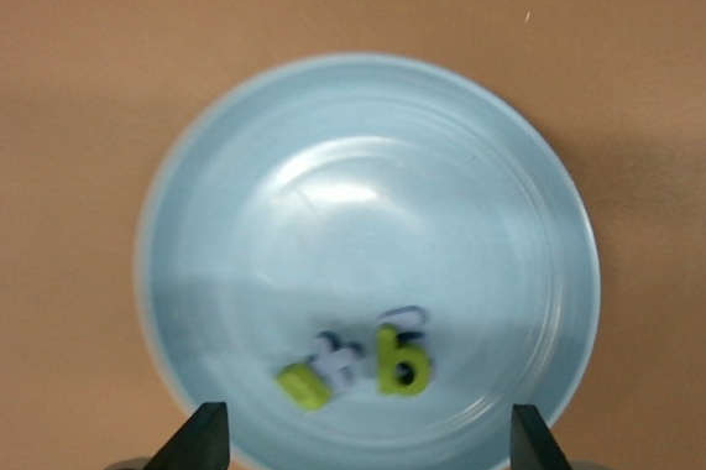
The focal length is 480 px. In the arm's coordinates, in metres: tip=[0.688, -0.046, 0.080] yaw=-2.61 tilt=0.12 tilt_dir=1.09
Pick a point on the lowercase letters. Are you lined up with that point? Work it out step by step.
Lowercase letters: at (387, 370)
Going straight down, the gripper lands at: (388, 370)
Gap right in the picture ≈ 0.000 m
Gap up in the picture ≈ 0.000 m
Picture right, in the arm's axes = (cos(yaw), sin(yaw)) = (cos(-2.61), sin(-2.61)) = (-0.862, -0.507)
Picture up, in the arm's axes = (-sin(yaw), cos(yaw)) = (0.507, -0.862)
Move = gap right × picture right + gap up × picture up = 0.000 × (-0.862, -0.507) + 0.000 × (0.507, -0.862) = (0.000, 0.000) m
Goal = tip + move = (0.688, -0.046) + (0.000, 0.000) = (0.688, -0.046) m
Length of the move = √(0.000² + 0.000²) = 0.000 m
Lined up (within 0.02 m)? 0.000 < 0.02, so yes
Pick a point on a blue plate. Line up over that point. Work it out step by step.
Blue plate: at (247, 196)
Going straight down, the gripper lands at: (388, 370)
Gap right in the picture ≈ -0.065 m
Gap up in the picture ≈ 0.079 m
Picture right, in the arm's axes = (cos(yaw), sin(yaw)) = (cos(-2.61), sin(-2.61)) = (-0.862, -0.507)
Picture up, in the arm's axes = (-sin(yaw), cos(yaw)) = (0.507, -0.862)
Move = gap right × picture right + gap up × picture up = -0.065 × (-0.862, -0.507) + 0.079 × (0.507, -0.862) = (0.096, -0.035) m
Goal = tip + move = (0.688, -0.046) + (0.096, -0.035) = (0.784, -0.081) m
Length of the move = √(0.096² + (-0.035)²) = 0.102 m
Lined up before moving (within 0.02 m)? 0.102 ≥ 0.02, so no
